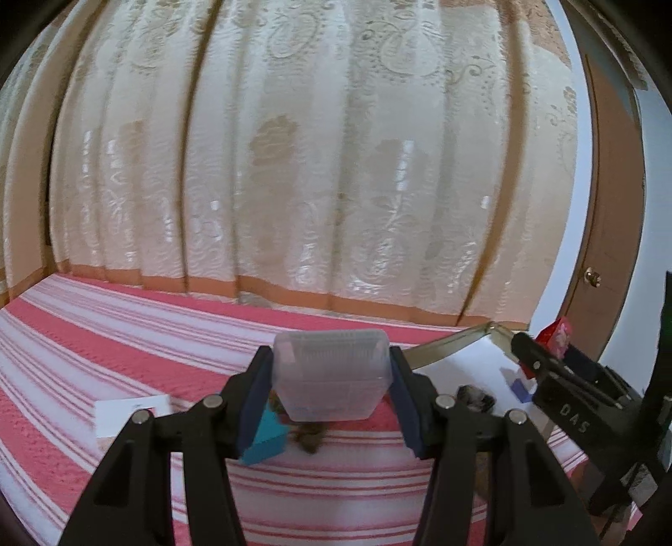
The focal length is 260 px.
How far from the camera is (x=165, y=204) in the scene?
318 millimetres

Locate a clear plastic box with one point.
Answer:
(330, 374)

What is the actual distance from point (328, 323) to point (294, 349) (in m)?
0.308

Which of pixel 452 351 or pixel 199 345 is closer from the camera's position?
pixel 199 345

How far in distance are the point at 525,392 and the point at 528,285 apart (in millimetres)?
301

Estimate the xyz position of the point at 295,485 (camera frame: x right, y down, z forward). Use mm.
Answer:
(-26, 155, 156)

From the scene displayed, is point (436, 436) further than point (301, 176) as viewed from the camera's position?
No

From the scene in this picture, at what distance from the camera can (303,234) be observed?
369 millimetres

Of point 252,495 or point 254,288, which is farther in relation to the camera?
point 254,288

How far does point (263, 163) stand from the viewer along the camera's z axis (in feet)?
1.131

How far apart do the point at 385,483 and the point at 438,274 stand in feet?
1.183

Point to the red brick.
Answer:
(557, 334)

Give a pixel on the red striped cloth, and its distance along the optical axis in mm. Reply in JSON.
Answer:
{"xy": [125, 336], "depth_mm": 258}

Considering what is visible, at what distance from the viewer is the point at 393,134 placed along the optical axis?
1.050ft

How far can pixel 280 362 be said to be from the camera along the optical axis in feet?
0.340

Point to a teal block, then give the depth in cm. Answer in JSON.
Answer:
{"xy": [266, 436], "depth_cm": 16.8}

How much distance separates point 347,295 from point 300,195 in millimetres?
183

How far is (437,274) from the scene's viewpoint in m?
0.434

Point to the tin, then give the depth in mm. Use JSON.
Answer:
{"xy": [450, 339], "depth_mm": 337}

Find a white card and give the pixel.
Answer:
[113,417]

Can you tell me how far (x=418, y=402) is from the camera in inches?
3.03

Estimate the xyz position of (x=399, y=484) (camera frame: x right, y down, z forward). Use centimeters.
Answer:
(6.1, 16.9, 16.6)

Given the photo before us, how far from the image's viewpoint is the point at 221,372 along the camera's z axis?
0.850 ft
